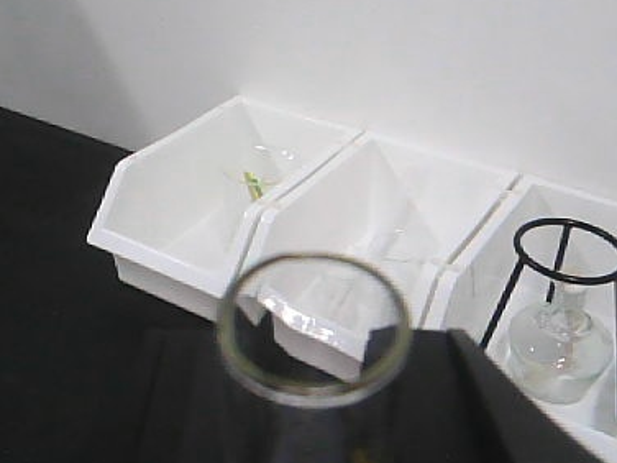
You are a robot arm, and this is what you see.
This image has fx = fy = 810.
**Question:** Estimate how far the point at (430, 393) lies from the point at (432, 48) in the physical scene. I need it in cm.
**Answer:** about 66.3 cm

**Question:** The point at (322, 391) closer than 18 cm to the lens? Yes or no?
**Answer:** yes

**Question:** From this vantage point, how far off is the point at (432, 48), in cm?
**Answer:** about 73.2 cm

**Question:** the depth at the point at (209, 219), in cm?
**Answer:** about 86.0 cm

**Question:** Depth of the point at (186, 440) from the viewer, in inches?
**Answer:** about 3.7 in

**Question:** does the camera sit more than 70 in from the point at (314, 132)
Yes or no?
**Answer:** no

